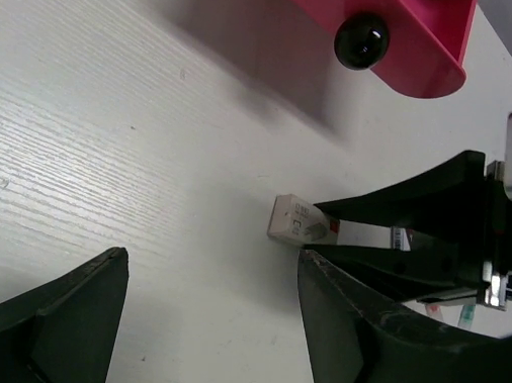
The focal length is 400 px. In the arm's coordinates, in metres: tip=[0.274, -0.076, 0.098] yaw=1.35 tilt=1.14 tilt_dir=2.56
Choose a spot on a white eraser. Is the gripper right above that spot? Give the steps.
White eraser: at (299, 223)
Where the gripper would land: (117, 259)
Gap right in the image ≈ 0.124 m
Gap up in the image ≈ 0.027 m
Image right, in the arm's axes = (cos(yaw), sin(yaw)) = (cos(1.35), sin(1.35)) = (0.219, 0.976)
Image up, in the arm's axes = (-sin(yaw), cos(yaw)) = (-0.976, 0.219)
Move = gap right × image right + gap up × image up = 0.124 × (0.219, 0.976) + 0.027 × (-0.976, 0.219) = (0.001, 0.127) m
New position = tip + move = (0.274, -0.076) + (0.001, 0.127) = (0.275, 0.051) m
Distance to move = √(0.001² + 0.127²) = 0.127 m
Lined up (within 0.02 m)? 0.127 ≥ 0.02, so no
